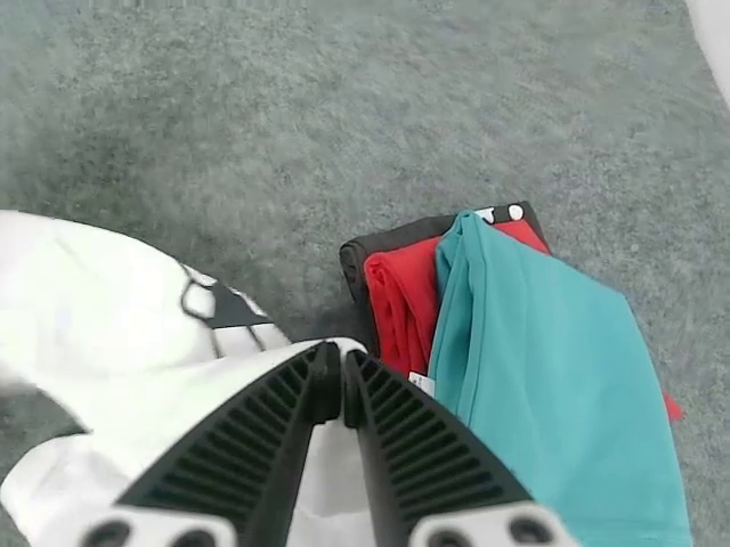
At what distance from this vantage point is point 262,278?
324 millimetres

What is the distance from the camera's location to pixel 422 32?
1.397 ft

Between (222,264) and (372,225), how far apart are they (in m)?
0.102

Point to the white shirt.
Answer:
(102, 307)

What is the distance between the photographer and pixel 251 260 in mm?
326

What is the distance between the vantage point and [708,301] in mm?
391

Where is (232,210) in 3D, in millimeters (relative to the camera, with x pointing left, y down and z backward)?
(94, -42, -335)

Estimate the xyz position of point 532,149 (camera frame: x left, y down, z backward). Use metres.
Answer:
(-0.123, -0.098, -0.407)

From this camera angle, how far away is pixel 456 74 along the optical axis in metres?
0.418

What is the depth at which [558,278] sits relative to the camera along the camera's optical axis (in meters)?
0.308

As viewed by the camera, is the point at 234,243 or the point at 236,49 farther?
the point at 236,49

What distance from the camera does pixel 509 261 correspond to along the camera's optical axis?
279 millimetres

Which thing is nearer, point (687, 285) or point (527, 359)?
point (527, 359)

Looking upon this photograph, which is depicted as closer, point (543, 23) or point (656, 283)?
point (656, 283)

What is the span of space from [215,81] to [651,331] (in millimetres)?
360

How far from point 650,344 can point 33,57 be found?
468 mm

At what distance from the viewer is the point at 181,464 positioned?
8.7 cm

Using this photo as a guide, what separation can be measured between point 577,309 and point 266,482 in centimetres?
26.0
